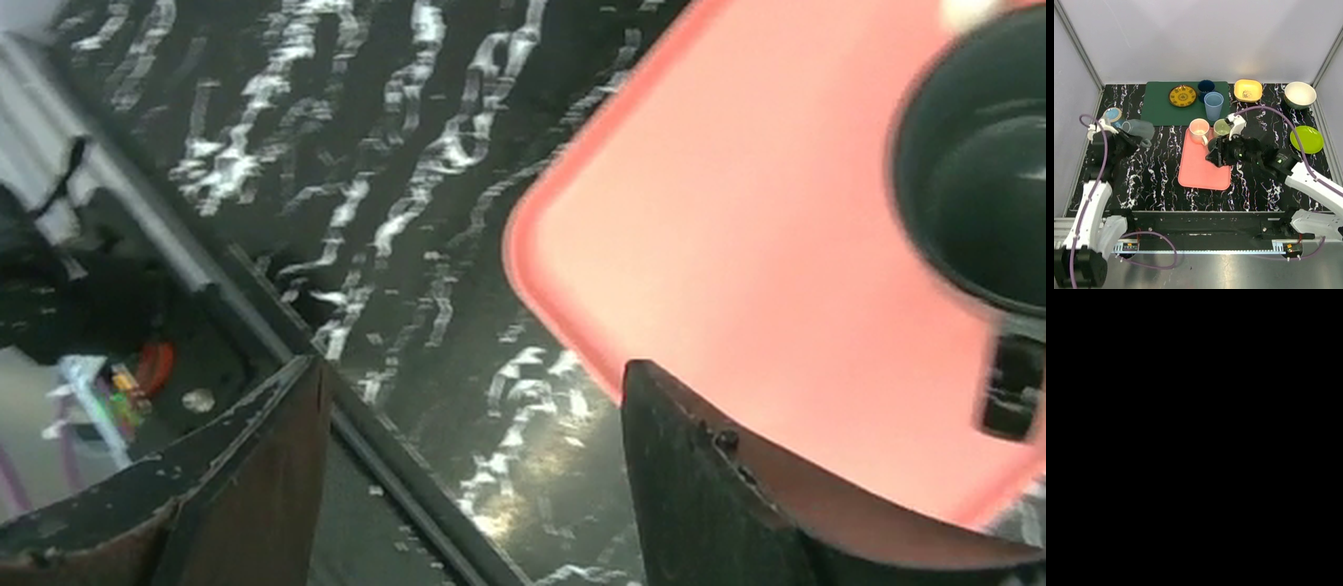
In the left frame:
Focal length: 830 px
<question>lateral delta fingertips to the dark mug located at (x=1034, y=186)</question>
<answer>Estimate: 197 millimetres to the right.</answer>
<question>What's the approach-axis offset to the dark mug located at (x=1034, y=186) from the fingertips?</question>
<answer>About 126 millimetres along the axis.</answer>
